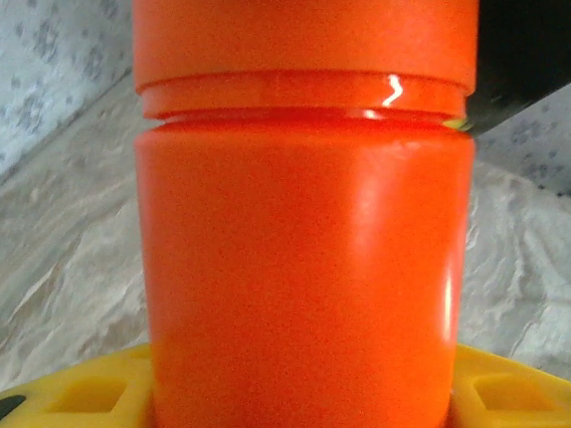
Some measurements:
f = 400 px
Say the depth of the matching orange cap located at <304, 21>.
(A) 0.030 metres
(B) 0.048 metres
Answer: (B)
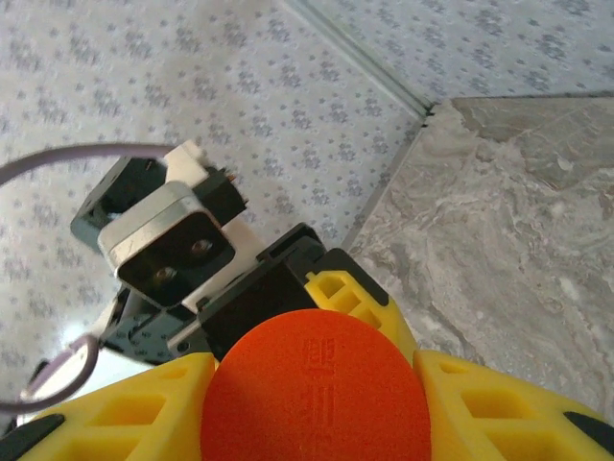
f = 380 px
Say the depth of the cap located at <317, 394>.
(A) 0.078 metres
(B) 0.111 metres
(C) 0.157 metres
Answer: (A)
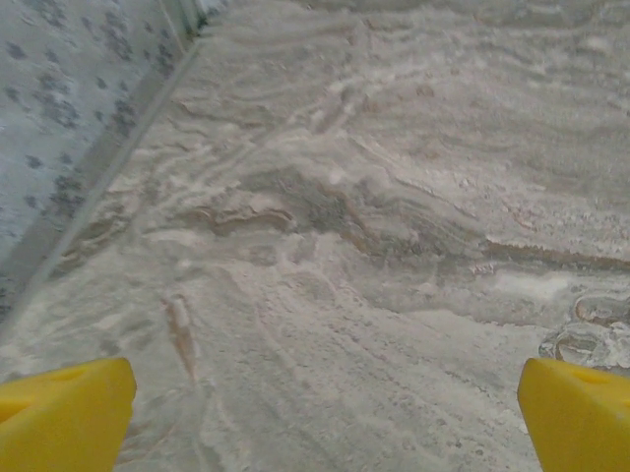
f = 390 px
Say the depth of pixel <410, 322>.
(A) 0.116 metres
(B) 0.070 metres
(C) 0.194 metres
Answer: (C)
